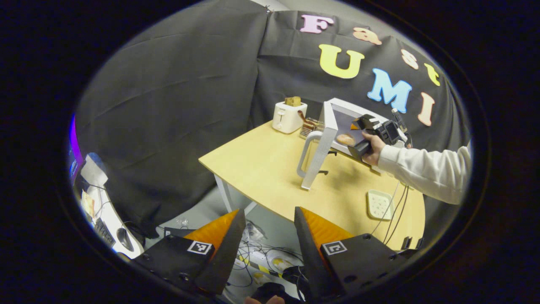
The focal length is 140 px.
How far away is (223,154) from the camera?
0.543m

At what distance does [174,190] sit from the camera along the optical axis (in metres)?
0.737

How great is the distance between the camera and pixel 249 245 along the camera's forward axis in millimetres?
699

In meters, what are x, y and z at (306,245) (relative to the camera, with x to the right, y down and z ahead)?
(0.027, 0.075, 0.075)

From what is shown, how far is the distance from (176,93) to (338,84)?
1.082 meters

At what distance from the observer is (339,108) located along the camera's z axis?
0.541 metres

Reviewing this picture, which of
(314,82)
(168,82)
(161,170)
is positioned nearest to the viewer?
(168,82)

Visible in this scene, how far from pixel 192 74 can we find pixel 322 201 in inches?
36.57

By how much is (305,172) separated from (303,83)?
2.827 feet

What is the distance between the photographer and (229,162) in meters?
0.509

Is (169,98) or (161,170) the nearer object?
(169,98)

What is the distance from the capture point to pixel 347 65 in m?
0.665

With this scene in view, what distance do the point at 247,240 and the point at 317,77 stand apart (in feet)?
4.708

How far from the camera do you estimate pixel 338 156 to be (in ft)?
2.076

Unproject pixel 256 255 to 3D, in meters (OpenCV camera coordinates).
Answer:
(-0.092, 0.770, 0.653)

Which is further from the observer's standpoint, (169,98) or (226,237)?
(169,98)

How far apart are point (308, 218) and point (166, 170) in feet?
2.829

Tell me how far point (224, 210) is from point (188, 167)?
488 millimetres

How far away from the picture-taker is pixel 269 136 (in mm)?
710

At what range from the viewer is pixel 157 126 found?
50.5 cm

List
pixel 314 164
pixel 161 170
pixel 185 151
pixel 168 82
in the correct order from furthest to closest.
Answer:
pixel 185 151 → pixel 161 170 → pixel 168 82 → pixel 314 164

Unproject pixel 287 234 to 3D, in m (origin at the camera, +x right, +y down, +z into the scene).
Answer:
(0.131, 0.682, 0.838)

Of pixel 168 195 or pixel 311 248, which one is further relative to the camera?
pixel 168 195
